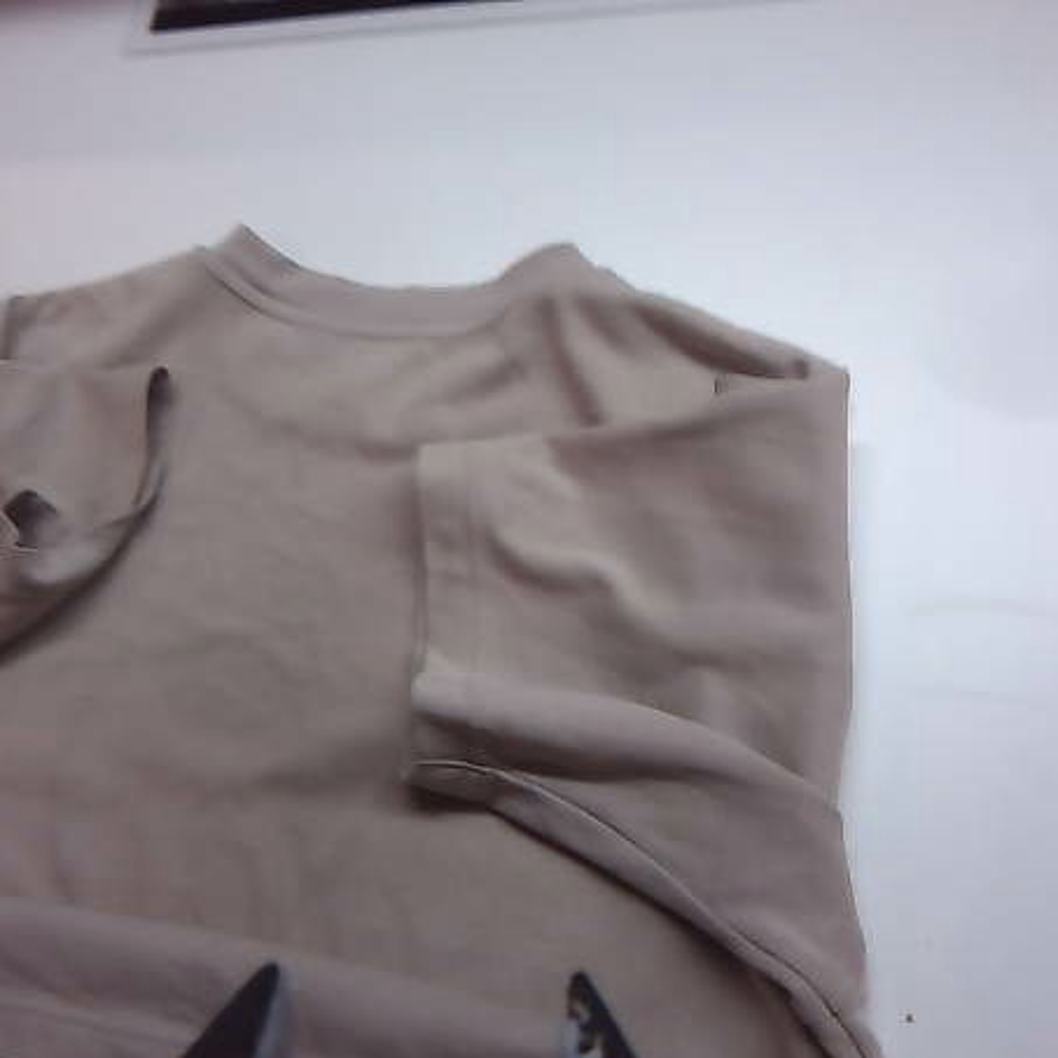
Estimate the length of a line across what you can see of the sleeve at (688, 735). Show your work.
Real size ≈ 14.7 cm
Edges: (413, 753), (844, 725)
Apparent size = √((844 - 413)² + (753 - 725)²) = 432 px
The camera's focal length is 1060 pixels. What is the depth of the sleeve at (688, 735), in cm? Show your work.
Depth = focal length × real size / apparent size = 1060 × 14.7 / 432 = 36.1 cm
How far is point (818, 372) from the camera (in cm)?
40.0
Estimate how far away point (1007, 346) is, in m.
0.392
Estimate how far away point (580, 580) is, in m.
0.405
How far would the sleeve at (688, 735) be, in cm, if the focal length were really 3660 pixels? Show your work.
Depth = focal length × real size / apparent size = 3660 × 14.7 / 432 = 124.5 cm
